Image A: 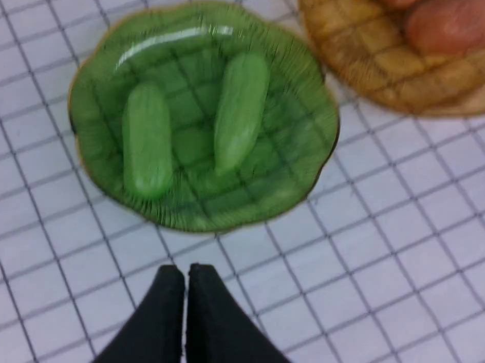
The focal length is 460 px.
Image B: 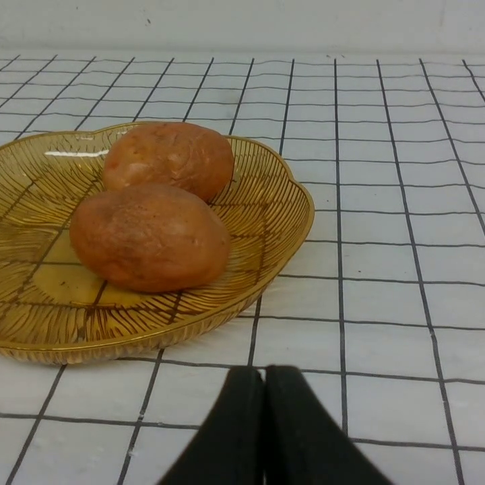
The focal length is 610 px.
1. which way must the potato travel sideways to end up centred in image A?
left
